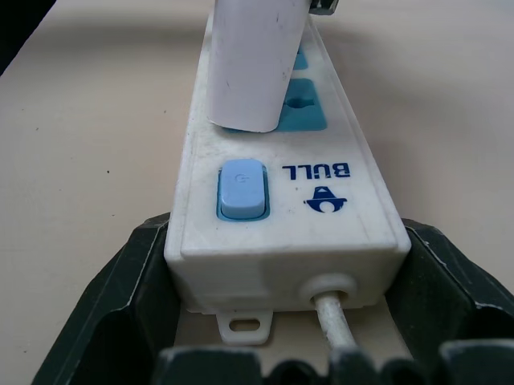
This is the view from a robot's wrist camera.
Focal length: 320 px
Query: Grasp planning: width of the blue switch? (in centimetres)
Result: 1.1 cm
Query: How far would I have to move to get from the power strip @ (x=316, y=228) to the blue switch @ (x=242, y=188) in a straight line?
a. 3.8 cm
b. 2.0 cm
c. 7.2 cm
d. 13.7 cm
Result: b.
